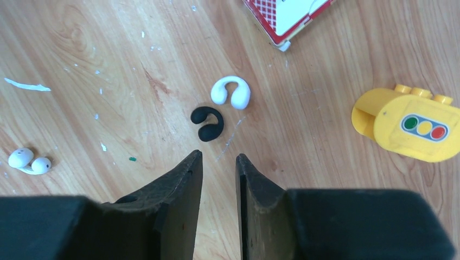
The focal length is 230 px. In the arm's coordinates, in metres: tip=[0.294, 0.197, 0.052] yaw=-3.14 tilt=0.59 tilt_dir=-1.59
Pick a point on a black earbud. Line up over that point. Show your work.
Black earbud: pixel (210, 132)
Going straight down, the gripper lands at: (219, 138)
Offset right in the picture ≈ -0.007 m
Offset up in the picture ≈ 0.008 m
Picture right, in the arm's axes = (cos(yaw), sin(yaw)) = (cos(-3.14), sin(-3.14)) = (-1.000, -0.002)
Picture up, in the arm's axes = (-sin(yaw), cos(yaw)) = (0.002, -1.000)
Move = offset right × picture right + offset up × picture up = -0.007 × (-1.000, -0.002) + 0.008 × (0.002, -1.000) = (0.007, -0.008) m
New position = tip + move = (0.294, 0.197) + (0.007, -0.008) = (0.301, 0.189) m
Distance to move = √(0.007² + (-0.008)²) = 0.011 m
Lined up before moving (within 0.02 m)? 0.011 < 0.02, so yes
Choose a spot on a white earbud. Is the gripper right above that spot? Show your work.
White earbud: pixel (242, 93)
Going straight down, the gripper lands at: (219, 138)
Offset right in the picture ≈ 0.016 m
Offset up in the picture ≈ 0.038 m
Picture right, in the arm's axes = (cos(yaw), sin(yaw)) = (cos(-3.14), sin(-3.14)) = (-1.000, -0.002)
Picture up, in the arm's axes = (-sin(yaw), cos(yaw)) = (0.002, -1.000)
Move = offset right × picture right + offset up × picture up = 0.016 × (-1.000, -0.002) + 0.038 × (0.002, -1.000) = (-0.016, -0.038) m
New position = tip + move = (0.294, 0.197) + (-0.016, -0.038) = (0.278, 0.159) m
Distance to move = √((-0.016)² + (-0.038)²) = 0.041 m
Lined up (within 0.02 m)? 0.041 ≥ 0.02, so no
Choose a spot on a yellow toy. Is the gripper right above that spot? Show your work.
Yellow toy: pixel (408, 121)
Going straight down, the gripper lands at: (219, 138)
Offset right in the picture ≈ 0.120 m
Offset up in the picture ≈ 0.022 m
Picture right, in the arm's axes = (cos(yaw), sin(yaw)) = (cos(-3.14), sin(-3.14)) = (-1.000, -0.002)
Picture up, in the arm's axes = (-sin(yaw), cos(yaw)) = (0.002, -1.000)
Move = offset right × picture right + offset up × picture up = 0.120 × (-1.000, -0.002) + 0.022 × (0.002, -1.000) = (-0.120, -0.022) m
New position = tip + move = (0.294, 0.197) + (-0.120, -0.022) = (0.174, 0.175) m
Distance to move = √((-0.120)² + (-0.022)²) = 0.122 m
Lined up (within 0.02 m)? 0.122 ≥ 0.02, so no
